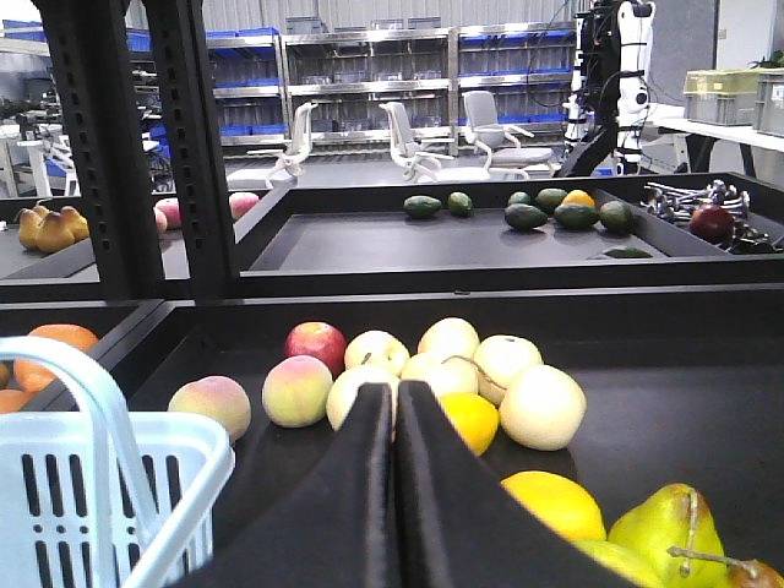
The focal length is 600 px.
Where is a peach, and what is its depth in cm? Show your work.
Pixel: (216, 397)
Opposite edges: (183, 385), (248, 420)
Span in the image = √((248 - 183)² + (420 - 385)²) = 74 px
Actual span ≈ 7.4 cm
Depth = focal length × actual span / span in the image = 600 × 7.4 / 74 = 60.0 cm
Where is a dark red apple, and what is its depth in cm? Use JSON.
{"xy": [712, 223], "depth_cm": 116.7}
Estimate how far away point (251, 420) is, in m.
0.673
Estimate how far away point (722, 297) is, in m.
0.793
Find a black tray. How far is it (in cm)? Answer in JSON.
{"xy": [679, 368], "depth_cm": 74.0}
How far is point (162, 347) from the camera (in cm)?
77.1
